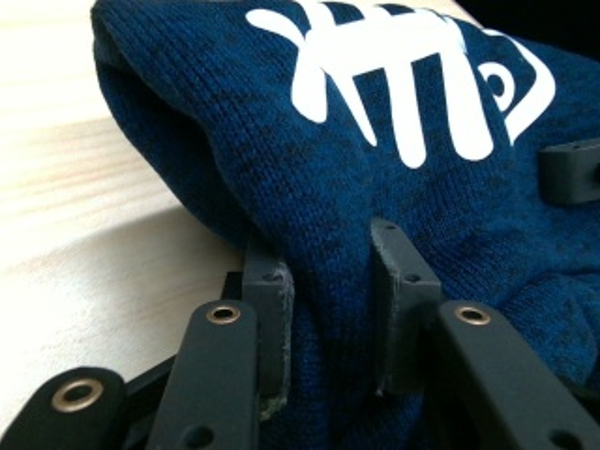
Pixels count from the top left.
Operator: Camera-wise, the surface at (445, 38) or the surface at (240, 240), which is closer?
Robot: The surface at (240, 240)
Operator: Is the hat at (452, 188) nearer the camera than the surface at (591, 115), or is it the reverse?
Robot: The hat at (452, 188)
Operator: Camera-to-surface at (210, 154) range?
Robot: 9.6 centimetres
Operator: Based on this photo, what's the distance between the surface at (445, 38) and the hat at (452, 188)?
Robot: 5.2 centimetres
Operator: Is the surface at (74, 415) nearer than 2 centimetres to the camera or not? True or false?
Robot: False
